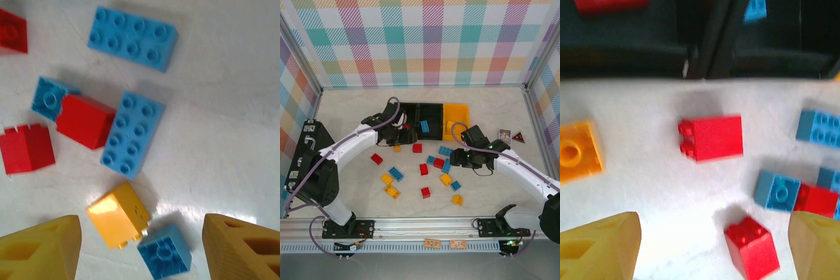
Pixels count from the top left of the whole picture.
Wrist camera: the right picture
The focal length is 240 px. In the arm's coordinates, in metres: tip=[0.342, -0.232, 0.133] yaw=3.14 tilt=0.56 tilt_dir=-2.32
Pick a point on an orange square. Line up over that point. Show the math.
Orange square: at (565, 152)
Going straight down, the gripper lands at: (658, 171)
Gap right in the image: about -0.060 m
Gap up in the image: about 0.023 m
Image right, in the arm's axes = (cos(yaw), sin(yaw)) = (cos(3.14), sin(3.14)) = (-1.000, 0.002)
Image up, in the arm's axes = (-sin(yaw), cos(yaw)) = (-0.002, -1.000)
Move = gap right * image right + gap up * image up = -0.060 * (-1.000, 0.002) + 0.023 * (-0.002, -1.000) = (0.060, -0.023) m
New position = tip + move = (0.342, -0.232) + (0.060, -0.023) = (0.402, -0.255) m
Length of the move = sqrt(0.060^2 + (-0.023)^2) = 0.064 m
Lined up to begin with (within 0.02 m)? 0.064 >= 0.02, so no
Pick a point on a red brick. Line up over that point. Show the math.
Red brick: at (752, 246)
Going straight down, the gripper lands at: (658, 171)
Gap right in the image: about 0.069 m
Gap up in the image: about -0.064 m
Image right, in the arm's axes = (cos(yaw), sin(yaw)) = (cos(3.14), sin(3.14)) = (-1.000, 0.002)
Image up, in the arm's axes = (-sin(yaw), cos(yaw)) = (-0.002, -1.000)
Move = gap right * image right + gap up * image up = 0.069 * (-1.000, 0.002) + (-0.064) * (-0.002, -1.000) = (-0.069, 0.064) m
New position = tip + move = (0.342, -0.232) + (-0.069, 0.064) = (0.273, -0.168) m
Length of the move = sqrt((-0.069)^2 + 0.064^2) = 0.094 m
Lined up to begin with (within 0.02 m)? 0.094 >= 0.02, so no
